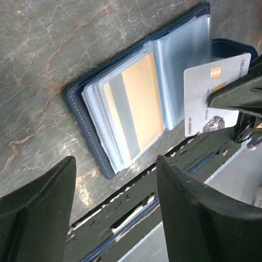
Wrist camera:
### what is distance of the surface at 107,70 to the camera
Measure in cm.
~16.9cm

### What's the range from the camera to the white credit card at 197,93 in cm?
~20.3cm

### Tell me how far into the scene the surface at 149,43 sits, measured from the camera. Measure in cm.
~18.8cm

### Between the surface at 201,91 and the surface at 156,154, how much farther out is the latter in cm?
~6.9cm

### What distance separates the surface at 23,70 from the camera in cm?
~13.7cm

